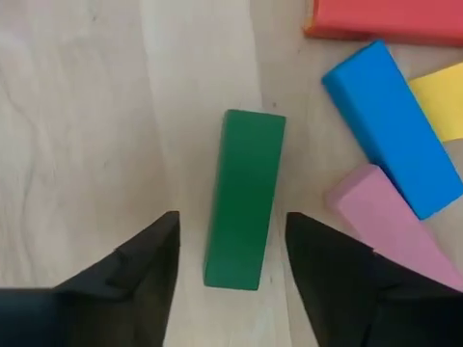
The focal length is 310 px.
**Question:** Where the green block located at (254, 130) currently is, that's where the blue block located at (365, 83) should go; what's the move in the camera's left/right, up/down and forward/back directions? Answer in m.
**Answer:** 0.045 metres left, 0.020 metres down, 0.007 metres back

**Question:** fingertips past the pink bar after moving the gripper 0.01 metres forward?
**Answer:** No

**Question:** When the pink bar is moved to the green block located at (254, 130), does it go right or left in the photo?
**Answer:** Left

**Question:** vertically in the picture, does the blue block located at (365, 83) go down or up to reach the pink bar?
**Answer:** Down

